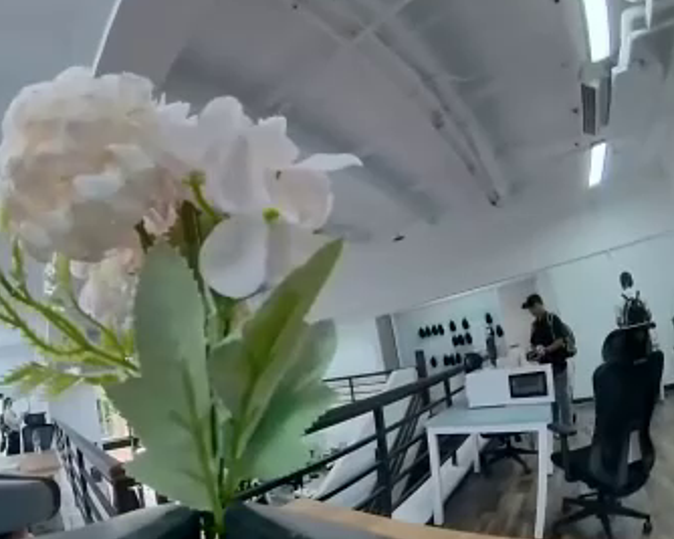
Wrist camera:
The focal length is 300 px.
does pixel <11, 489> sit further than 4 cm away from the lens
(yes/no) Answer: yes
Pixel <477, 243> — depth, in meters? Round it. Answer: 5.91 m
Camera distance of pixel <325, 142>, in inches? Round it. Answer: 141 in
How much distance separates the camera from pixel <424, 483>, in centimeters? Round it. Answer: 210 cm
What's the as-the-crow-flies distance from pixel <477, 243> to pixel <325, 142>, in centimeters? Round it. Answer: 361 cm
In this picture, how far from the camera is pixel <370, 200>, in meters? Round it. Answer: 5.14 m
